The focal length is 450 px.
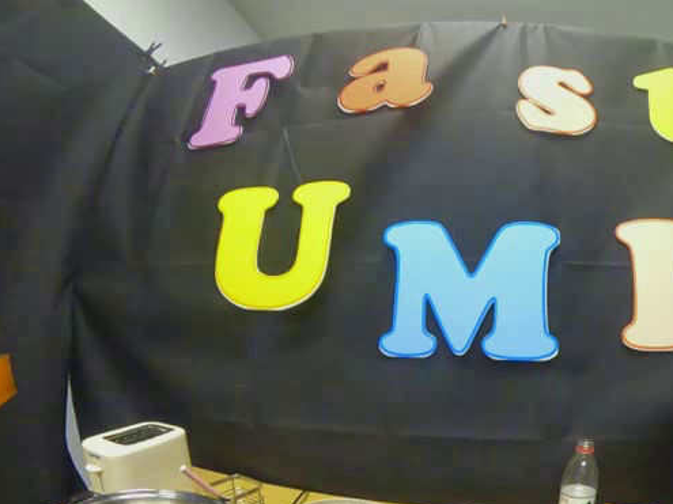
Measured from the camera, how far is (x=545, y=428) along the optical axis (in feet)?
2.188

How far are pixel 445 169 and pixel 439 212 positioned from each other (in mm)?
110

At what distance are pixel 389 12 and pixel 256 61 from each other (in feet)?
4.699

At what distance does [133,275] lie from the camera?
1.051m

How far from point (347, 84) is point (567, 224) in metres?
0.659

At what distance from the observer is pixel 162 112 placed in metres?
1.185

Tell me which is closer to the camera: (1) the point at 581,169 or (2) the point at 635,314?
(2) the point at 635,314

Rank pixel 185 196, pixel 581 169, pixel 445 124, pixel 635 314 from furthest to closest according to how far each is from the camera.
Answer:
pixel 185 196 > pixel 445 124 > pixel 581 169 > pixel 635 314

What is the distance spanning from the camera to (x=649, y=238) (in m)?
0.682

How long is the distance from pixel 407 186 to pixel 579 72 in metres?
0.517

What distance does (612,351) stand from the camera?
658 mm

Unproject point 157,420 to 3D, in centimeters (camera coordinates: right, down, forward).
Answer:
(-48.4, 43.2, 97.3)

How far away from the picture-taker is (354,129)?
0.985 meters

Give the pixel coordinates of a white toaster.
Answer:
(135,457)

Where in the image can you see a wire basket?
[241, 497]

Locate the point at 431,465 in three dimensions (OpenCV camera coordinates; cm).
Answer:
(16.2, 45.8, 72.8)

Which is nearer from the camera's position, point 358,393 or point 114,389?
point 358,393

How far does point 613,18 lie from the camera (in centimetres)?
170.6

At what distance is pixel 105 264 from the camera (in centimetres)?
107.0

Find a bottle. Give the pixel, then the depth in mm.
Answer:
(573, 496), 486 mm
